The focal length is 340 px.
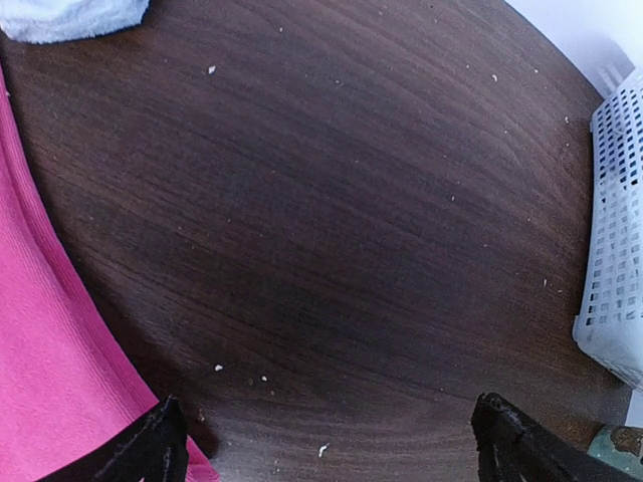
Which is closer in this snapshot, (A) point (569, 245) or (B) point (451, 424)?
(B) point (451, 424)

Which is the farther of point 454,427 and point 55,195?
point 454,427

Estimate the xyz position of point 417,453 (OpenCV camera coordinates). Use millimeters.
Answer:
(52, 123, 164)

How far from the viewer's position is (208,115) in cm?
15.7

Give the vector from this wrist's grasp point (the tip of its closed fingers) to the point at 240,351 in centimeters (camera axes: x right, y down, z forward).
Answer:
(-4.0, -0.4, 5.3)

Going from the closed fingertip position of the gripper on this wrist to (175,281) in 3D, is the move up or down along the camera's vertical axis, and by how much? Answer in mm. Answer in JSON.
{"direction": "up", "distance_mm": 36}

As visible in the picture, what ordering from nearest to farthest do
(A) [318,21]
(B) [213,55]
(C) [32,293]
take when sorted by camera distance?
(C) [32,293] < (B) [213,55] < (A) [318,21]

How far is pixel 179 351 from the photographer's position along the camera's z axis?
5.33 inches

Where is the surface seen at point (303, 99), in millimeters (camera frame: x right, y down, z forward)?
(-12, -76, 177)

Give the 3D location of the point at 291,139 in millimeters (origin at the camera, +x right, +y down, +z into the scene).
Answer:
(-18, -51, 170)

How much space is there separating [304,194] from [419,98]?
10.7 centimetres

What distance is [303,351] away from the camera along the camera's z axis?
0.506 ft

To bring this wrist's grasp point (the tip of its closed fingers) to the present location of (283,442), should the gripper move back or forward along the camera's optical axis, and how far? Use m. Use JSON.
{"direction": "forward", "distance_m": 0.051}

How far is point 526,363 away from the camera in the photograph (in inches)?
7.98

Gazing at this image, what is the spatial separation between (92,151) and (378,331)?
16.9cm

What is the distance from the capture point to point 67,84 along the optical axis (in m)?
0.133

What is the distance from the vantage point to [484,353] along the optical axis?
19.0 cm

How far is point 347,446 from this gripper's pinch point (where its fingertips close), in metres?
0.080

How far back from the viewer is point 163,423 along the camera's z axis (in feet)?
0.253

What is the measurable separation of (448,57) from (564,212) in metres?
0.162

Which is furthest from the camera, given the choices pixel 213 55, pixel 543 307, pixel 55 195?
pixel 543 307

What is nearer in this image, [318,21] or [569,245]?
[318,21]

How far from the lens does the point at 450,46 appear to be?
0.756 ft

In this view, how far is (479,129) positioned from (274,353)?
0.663 feet

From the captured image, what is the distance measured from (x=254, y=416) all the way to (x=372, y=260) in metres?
0.097

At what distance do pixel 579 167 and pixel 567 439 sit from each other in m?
0.259

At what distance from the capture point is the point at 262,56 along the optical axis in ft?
0.568
